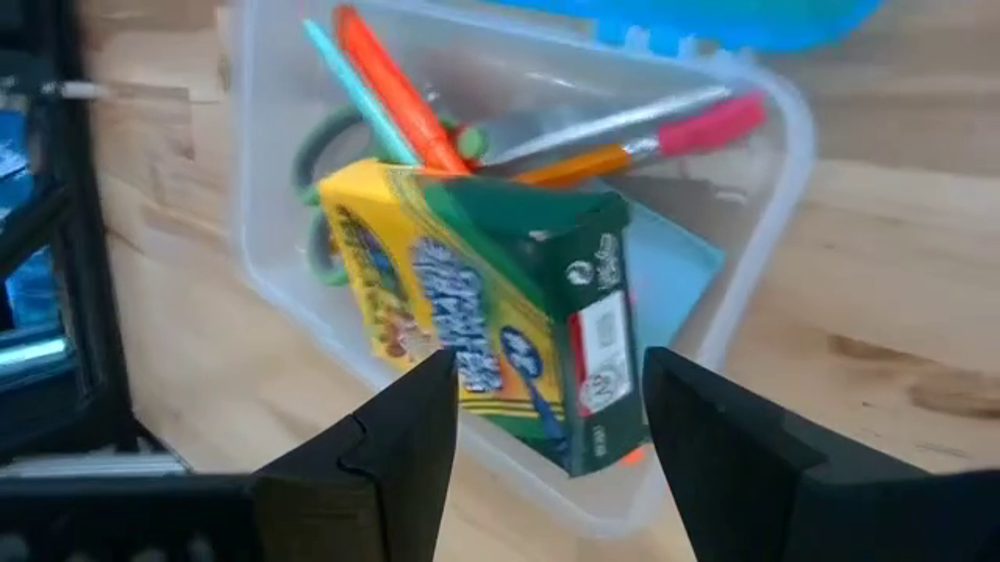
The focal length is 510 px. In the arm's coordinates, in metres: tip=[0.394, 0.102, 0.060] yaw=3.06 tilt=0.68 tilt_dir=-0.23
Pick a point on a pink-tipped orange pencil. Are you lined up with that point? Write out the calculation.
Pink-tipped orange pencil: pixel (657, 141)
Where the gripper would land if lowered straight down: (582, 355)
Error right in the picture ≈ -0.008 m (measured in the arm's xy plane; from this camera angle, the point appears right of the landing spot)
Error up in the picture ≈ 0.049 m
Picture right, in the arm's axes = (cos(yaw), sin(yaw)) = (cos(3.06), sin(3.06)) = (-0.997, 0.082)
Picture up, in the arm's axes = (-sin(yaw), cos(yaw)) = (-0.082, -0.997)
Move = error right * picture right + error up * picture up = -0.008 * (-0.997, 0.082) + 0.049 * (-0.082, -0.997) = (0.004, -0.050) m
Target = tip + move = (0.394, 0.102) + (0.004, -0.050) = (0.398, 0.052) m
Length of the move = sqrt(0.004^2 + (-0.050)^2) = 0.050 m
Lined up (within 0.02 m)? 0.050 >= 0.02, so no
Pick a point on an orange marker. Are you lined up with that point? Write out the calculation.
Orange marker: pixel (399, 97)
Where the gripper would land if lowered straight down: (582, 355)
Error right in the picture ≈ -0.085 m
Error up in the picture ≈ 0.062 m
Picture right, in the arm's axes = (cos(yaw), sin(yaw)) = (cos(3.06), sin(3.06)) = (-0.997, 0.082)
Picture up, in the arm's axes = (-sin(yaw), cos(yaw)) = (-0.082, -0.997)
Move = error right * picture right + error up * picture up = -0.085 * (-0.997, 0.082) + 0.062 * (-0.082, -0.997) = (0.080, -0.069) m
Target = tip + move = (0.394, 0.102) + (0.080, -0.069) = (0.474, 0.033) m
Length of the move = sqrt(0.080^2 + (-0.069)^2) = 0.106 m
Lined up (within 0.02 m)? 0.106 >= 0.02, so no
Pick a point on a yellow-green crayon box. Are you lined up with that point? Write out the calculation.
Yellow-green crayon box: pixel (500, 320)
Where the gripper would land if lowered straight down: (582, 355)
Error right in the picture ≈ -0.021 m
Error up in the picture ≈ 0.005 m
Picture right, in the arm's axes = (cos(yaw), sin(yaw)) = (cos(3.06), sin(3.06)) = (-0.997, 0.082)
Picture up, in the arm's axes = (-sin(yaw), cos(yaw)) = (-0.082, -0.997)
Move = error right * picture right + error up * picture up = -0.021 * (-0.997, 0.082) + 0.005 * (-0.082, -0.997) = (0.021, -0.007) m
Target = tip + move = (0.394, 0.102) + (0.021, -0.007) = (0.415, 0.095) m
Length of the move = sqrt(0.021^2 + (-0.007)^2) = 0.022 m
Lined up (within 0.02 m)? 0.022 >= 0.02, so no
